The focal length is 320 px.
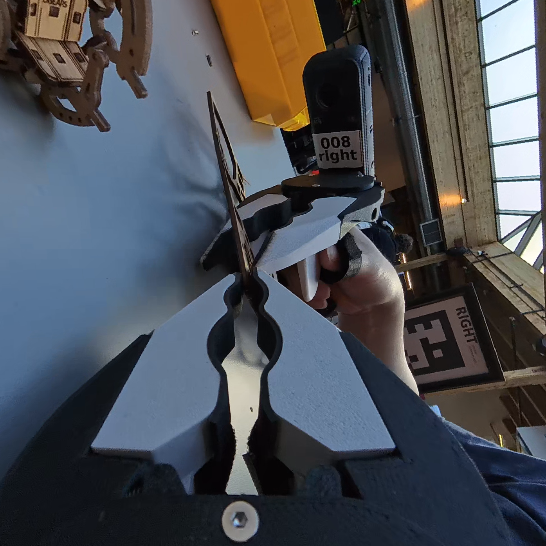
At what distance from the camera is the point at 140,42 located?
0.302ft

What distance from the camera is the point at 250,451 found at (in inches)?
6.74

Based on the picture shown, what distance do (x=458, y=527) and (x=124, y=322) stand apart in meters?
0.110

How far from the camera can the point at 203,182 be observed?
0.723 ft

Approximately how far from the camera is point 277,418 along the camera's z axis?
0.223 feet

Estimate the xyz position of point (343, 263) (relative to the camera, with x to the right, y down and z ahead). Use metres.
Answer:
(0.047, -0.004, 0.223)

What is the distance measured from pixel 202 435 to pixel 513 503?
363 mm

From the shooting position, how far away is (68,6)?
0.327ft

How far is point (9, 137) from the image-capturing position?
9.4 cm

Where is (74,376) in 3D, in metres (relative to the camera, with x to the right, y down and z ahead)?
(-0.061, 0.032, 0.089)

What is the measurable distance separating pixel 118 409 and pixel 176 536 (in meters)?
0.033

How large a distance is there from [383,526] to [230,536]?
2.4 cm

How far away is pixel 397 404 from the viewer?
7.3 cm

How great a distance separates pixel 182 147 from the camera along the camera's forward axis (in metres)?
0.207

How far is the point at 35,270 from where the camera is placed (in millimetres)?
88

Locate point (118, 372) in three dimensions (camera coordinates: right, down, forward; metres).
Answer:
(-0.041, 0.026, 0.077)
